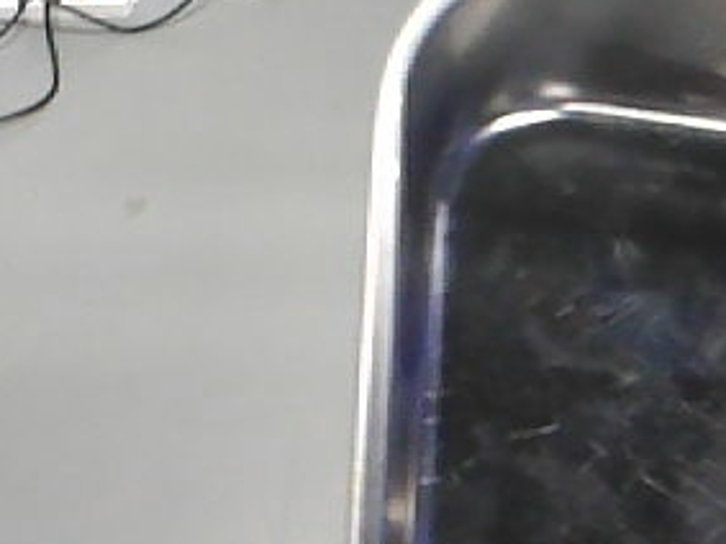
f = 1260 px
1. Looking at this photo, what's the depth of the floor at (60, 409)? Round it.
I'd say 1.41 m.
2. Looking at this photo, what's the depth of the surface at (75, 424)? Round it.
I'd say 1.40 m.
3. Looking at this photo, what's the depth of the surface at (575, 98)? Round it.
I'd say 0.22 m.
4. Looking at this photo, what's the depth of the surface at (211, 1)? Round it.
I'd say 1.91 m.
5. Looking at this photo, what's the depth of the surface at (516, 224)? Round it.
I'd say 0.18 m.
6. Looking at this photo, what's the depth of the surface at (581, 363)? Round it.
I'd say 0.16 m.
